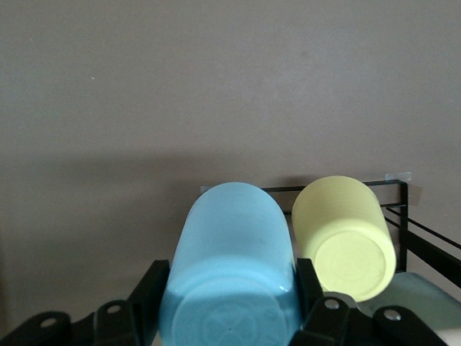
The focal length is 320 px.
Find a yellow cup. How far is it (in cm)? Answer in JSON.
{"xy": [338, 222], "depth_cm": 20.2}
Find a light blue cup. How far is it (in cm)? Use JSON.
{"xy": [229, 296], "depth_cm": 11.8}
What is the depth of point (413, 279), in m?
0.311
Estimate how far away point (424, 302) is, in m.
0.268
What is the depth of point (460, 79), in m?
0.361
